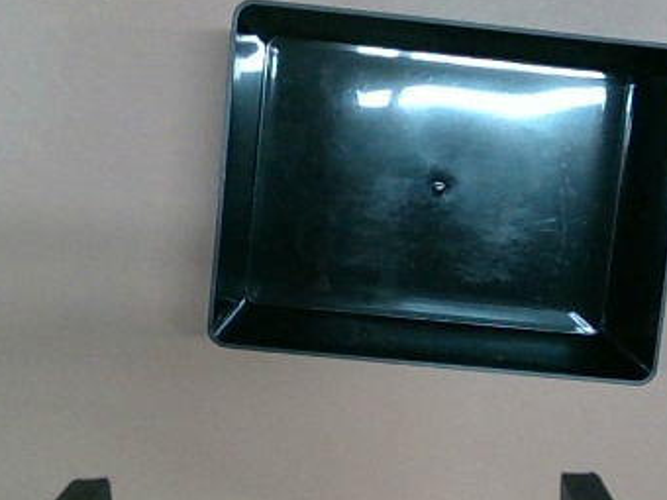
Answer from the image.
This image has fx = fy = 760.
Compute the depth of the box seen at x=448, y=214 in camera coordinates.
(A) 3852mm
(B) 1139mm
(C) 2095mm
(D) 620mm
=> D
Compute the depth of the spot at pixel x=191, y=253 in camera coordinates.
(A) 639mm
(B) 980mm
=> A
Compute the depth of the spot at pixel x=120, y=2 in camera coordinates.
(A) 610mm
(B) 339mm
=> A
Compute the depth of the spot at pixel x=373, y=406 in camera coordinates.
(A) 921mm
(B) 648mm
=> B
